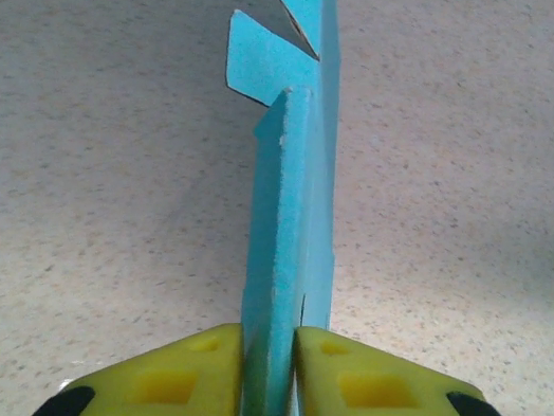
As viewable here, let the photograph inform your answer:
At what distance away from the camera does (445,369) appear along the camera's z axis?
0.39 m

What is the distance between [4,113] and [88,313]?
16.8 cm

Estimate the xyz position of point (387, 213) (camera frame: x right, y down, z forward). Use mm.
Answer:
(99, 5, 375)

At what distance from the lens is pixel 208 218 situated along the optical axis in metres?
0.34

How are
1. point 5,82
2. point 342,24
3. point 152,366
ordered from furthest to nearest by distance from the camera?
point 342,24 > point 5,82 > point 152,366

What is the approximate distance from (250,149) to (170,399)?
28.9cm

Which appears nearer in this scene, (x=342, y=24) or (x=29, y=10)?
(x=29, y=10)

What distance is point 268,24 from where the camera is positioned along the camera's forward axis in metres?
0.35

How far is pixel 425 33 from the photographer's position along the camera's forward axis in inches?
15.18

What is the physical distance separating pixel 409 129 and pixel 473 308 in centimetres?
17.8

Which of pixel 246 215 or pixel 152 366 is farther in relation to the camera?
pixel 246 215

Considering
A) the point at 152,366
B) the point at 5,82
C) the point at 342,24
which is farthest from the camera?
the point at 342,24

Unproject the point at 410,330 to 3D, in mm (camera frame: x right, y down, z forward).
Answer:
(121, 111, 380)

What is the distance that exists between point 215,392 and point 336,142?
0.32 m

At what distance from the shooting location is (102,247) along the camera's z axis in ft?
1.05

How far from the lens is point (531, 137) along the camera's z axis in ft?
1.35

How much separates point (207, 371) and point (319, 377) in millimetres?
19

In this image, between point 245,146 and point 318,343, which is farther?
point 245,146

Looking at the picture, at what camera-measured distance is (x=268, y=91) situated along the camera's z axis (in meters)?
0.13

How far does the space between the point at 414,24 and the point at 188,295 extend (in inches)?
12.58

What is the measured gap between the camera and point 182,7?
336 mm

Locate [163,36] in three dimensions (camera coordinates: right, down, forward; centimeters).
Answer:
(-9.4, -14.2, 33.3)

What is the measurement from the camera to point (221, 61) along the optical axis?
0.34m
